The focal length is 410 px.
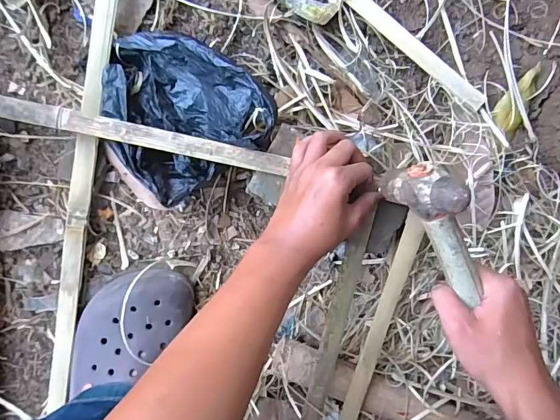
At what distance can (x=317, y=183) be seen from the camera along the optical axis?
0.367 meters

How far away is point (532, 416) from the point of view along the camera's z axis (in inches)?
11.32

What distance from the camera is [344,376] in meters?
0.500

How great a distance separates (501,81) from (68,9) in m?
0.521

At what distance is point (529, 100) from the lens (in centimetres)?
47.9

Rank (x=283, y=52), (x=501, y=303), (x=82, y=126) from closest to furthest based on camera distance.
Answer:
1. (x=501, y=303)
2. (x=82, y=126)
3. (x=283, y=52)

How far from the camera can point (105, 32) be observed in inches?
18.05

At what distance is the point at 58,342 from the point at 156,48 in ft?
1.156

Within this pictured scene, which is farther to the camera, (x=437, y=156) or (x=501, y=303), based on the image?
(x=437, y=156)

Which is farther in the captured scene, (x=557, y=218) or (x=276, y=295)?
(x=557, y=218)

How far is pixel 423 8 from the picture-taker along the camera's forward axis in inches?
18.77

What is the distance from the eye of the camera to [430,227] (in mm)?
307

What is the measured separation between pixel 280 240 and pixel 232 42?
10.42 inches

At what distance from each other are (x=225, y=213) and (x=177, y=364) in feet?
0.815

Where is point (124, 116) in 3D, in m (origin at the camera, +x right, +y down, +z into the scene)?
(-0.162, -0.102, 0.459)

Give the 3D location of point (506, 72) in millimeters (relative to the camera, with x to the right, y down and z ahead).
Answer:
(286, -173, 475)

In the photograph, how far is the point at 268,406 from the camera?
0.524 metres

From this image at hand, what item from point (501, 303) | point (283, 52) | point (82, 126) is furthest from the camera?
point (283, 52)

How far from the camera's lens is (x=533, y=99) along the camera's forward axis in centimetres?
47.8

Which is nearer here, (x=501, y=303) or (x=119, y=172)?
(x=501, y=303)

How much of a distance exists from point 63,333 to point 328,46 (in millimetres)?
456

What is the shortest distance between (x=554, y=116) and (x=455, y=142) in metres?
0.120

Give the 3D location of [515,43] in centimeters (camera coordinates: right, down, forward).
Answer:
(29.7, -21.0, 47.2)
